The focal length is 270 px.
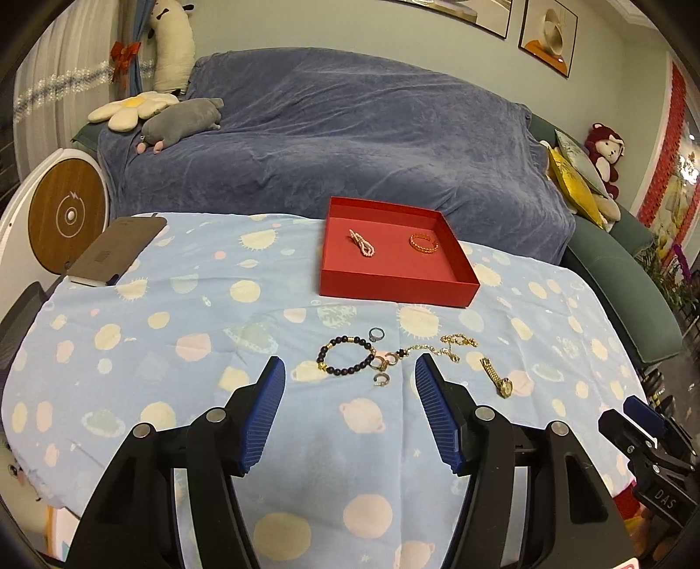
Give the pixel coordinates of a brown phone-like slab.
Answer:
(116, 252)

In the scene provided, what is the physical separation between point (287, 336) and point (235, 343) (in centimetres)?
6.6

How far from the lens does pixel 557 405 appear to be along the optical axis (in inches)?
11.62

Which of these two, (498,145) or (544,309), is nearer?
(544,309)

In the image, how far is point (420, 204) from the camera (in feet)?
3.03

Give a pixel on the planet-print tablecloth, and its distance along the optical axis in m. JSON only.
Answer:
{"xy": [183, 332], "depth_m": 0.301}

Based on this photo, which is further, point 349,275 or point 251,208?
point 251,208

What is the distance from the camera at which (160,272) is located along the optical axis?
36.4cm

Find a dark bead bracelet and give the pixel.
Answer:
(346, 355)

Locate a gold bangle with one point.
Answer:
[424, 243]

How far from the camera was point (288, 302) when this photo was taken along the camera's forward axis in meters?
0.37

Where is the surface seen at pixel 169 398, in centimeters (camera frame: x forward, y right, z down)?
(23.6, -20.2, 11.6)

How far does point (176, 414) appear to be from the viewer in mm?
226

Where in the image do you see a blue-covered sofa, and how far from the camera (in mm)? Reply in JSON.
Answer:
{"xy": [333, 140], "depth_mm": 1018}

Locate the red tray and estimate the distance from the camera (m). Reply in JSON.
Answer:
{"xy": [393, 288], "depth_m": 0.382}

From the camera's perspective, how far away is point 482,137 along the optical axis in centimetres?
115.1

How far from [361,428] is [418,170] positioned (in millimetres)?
918

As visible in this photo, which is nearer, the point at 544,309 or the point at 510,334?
the point at 510,334

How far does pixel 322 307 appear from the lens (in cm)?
36.3

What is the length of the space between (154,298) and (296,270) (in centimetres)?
23.2

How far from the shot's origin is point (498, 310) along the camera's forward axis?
16.61 inches

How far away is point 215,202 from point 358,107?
0.78 meters

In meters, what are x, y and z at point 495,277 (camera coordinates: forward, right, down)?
(0.501, 0.296, -0.035)
